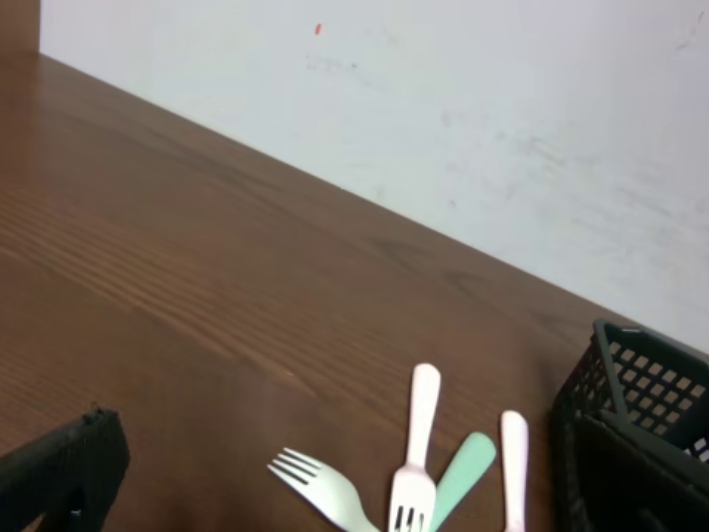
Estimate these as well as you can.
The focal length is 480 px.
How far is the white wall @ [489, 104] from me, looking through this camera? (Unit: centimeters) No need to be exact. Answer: 53 centimeters
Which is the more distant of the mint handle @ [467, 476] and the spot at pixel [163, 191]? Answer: The spot at pixel [163, 191]
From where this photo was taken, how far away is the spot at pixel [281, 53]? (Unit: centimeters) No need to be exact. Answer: 56 centimeters
